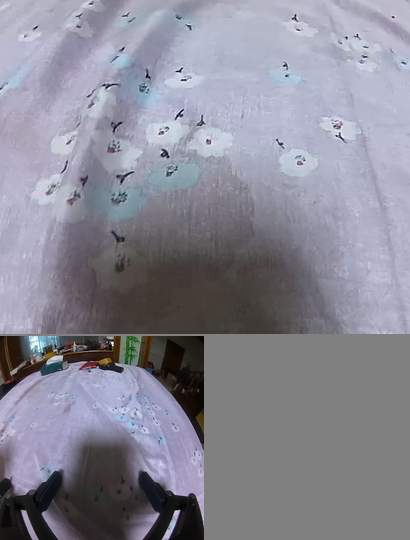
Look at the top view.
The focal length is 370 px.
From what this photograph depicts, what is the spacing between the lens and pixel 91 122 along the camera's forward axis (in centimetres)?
17.5

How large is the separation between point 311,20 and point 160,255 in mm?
227

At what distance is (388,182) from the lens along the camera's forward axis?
15.7 cm

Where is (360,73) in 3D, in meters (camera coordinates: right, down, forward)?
(0.098, -0.064, 0.221)

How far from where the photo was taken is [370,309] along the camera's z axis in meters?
0.115

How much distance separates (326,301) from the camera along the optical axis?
118 millimetres

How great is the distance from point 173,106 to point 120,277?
98 mm

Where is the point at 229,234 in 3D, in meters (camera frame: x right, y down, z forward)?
(0.009, 0.025, 0.138)

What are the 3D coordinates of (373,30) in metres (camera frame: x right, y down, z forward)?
(0.134, -0.118, 0.271)

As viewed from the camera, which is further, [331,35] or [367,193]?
[331,35]

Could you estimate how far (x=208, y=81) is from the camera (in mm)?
207

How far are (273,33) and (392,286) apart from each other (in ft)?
0.630

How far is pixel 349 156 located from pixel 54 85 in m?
0.168

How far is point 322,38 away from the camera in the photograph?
0.827 ft

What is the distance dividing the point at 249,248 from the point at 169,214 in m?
0.034

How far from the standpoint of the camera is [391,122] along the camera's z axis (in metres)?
0.187

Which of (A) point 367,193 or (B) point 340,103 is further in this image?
(B) point 340,103

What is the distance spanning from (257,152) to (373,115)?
0.075 meters

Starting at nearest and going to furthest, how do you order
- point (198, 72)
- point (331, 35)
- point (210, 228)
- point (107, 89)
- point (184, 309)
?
point (184, 309) < point (210, 228) < point (107, 89) < point (198, 72) < point (331, 35)

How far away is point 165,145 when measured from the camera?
17.1cm

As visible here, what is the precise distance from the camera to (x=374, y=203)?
0.148 metres

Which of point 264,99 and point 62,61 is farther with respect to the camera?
point 62,61

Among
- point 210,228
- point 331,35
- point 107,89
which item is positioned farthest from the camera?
point 331,35
